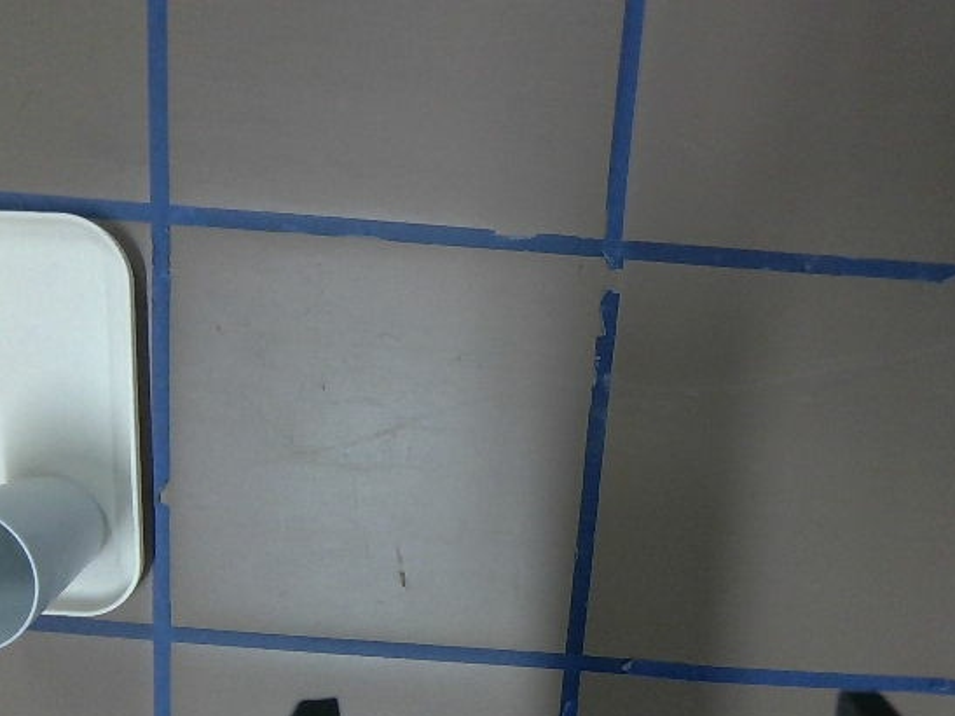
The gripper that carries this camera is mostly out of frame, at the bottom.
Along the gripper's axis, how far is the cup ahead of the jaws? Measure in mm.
216 millimeters.
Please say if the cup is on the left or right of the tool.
Left.
